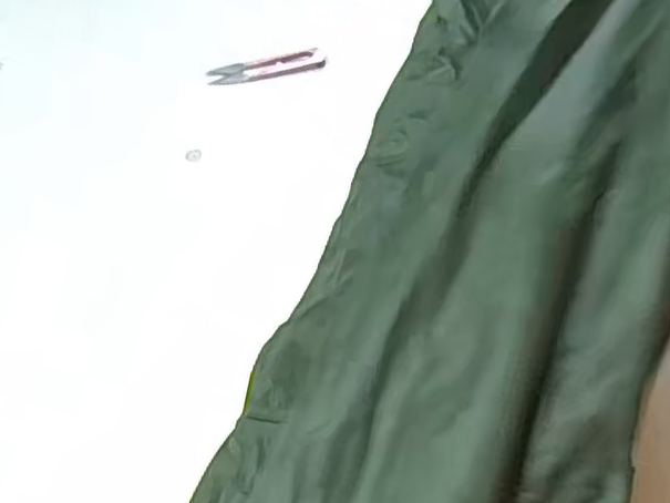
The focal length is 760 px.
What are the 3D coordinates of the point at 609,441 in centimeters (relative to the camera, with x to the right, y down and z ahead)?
(9.8, 6.7, 27.2)

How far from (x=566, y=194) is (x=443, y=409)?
93 mm

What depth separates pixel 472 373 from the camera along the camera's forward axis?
0.268 meters

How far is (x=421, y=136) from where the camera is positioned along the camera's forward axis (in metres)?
0.547

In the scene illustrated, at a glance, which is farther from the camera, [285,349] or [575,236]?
[285,349]

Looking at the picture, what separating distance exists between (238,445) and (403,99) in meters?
0.291

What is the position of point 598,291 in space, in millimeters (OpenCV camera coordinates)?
(98, 15, 285)

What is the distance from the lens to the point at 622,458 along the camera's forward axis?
0.275 metres

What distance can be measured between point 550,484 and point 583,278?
0.247 feet

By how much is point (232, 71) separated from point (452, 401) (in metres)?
0.459

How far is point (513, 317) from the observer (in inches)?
10.78

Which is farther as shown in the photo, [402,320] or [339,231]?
[339,231]

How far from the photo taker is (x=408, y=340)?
265 mm

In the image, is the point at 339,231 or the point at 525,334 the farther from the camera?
the point at 339,231

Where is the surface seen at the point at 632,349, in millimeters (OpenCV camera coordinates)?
(109, 36, 282)

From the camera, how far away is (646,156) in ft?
0.977

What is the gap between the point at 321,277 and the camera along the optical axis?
507mm

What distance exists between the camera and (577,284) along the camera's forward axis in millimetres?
284

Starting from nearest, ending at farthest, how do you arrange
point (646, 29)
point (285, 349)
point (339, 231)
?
point (646, 29)
point (285, 349)
point (339, 231)

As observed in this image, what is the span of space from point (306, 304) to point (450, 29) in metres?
0.269

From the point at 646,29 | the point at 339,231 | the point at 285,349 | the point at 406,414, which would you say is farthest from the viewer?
the point at 339,231

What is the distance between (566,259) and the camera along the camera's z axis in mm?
284

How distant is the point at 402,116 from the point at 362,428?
353 millimetres
